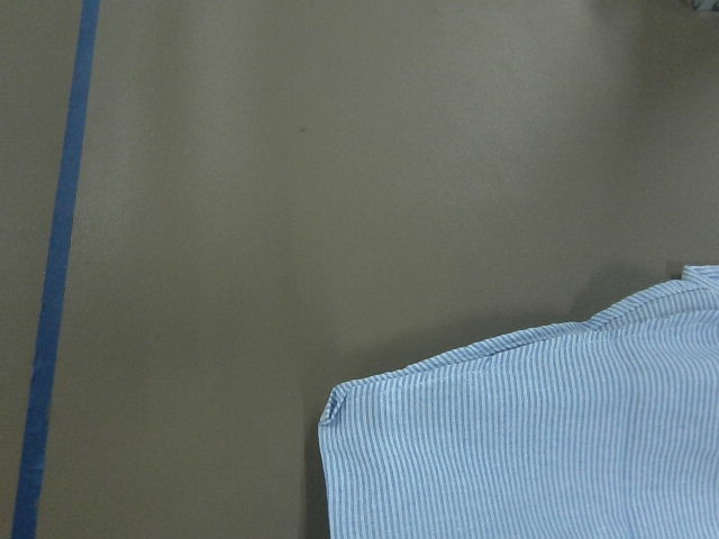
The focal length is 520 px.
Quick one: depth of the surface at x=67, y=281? Estimated at 9.9 in.
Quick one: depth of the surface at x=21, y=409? Estimated at 9.1 in.
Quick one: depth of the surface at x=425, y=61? Estimated at 12.1 in.
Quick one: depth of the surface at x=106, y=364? Estimated at 9.5 in.
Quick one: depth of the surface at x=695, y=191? Estimated at 11.5 in.
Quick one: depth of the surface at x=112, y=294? Estimated at 9.9 in.
